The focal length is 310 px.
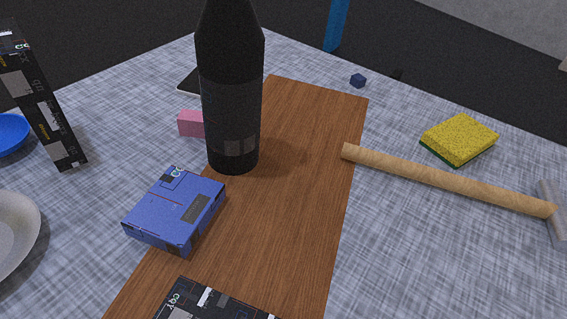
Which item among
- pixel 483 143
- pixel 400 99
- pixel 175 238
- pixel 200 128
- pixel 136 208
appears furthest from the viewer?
pixel 400 99

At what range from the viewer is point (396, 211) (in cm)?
43.0

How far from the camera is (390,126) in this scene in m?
0.561

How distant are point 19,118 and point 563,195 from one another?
0.820 meters

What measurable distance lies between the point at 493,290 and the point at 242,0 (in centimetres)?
42.0

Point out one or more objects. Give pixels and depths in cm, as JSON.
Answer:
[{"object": "sponge", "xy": [458, 140], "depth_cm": 51.0}, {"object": "hammer", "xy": [475, 189], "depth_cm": 44.3}, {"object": "block", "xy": [190, 123], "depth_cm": 47.4}]

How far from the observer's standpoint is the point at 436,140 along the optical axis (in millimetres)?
506

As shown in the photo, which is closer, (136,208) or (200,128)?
(136,208)

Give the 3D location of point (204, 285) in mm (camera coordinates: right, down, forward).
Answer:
(-82, 132, 327)

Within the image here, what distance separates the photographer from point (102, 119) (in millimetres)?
504

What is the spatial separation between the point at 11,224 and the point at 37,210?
0.035 metres

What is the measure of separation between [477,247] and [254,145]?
1.040ft

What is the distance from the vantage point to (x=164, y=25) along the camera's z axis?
2552 millimetres

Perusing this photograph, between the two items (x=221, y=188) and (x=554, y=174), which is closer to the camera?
(x=221, y=188)

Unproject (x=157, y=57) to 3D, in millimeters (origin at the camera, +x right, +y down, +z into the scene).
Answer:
(-260, -209, 648)

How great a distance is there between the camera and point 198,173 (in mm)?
445

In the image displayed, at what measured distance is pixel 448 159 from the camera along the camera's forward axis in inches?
19.63

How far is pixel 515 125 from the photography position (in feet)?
6.668
